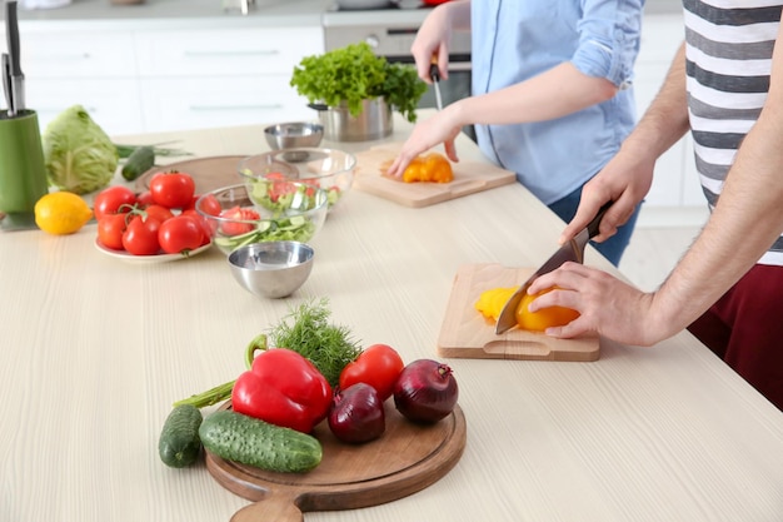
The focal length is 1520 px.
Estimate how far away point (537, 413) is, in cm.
184.7
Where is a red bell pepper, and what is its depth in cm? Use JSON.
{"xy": [283, 391], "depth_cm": 173.4}
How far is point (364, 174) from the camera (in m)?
2.663
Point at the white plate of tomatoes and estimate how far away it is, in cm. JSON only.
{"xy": [151, 220], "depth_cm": 230.0}
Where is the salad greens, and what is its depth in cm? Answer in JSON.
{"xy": [358, 80], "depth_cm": 282.5}
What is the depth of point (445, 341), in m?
1.985
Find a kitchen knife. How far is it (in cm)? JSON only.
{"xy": [549, 266], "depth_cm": 206.2}
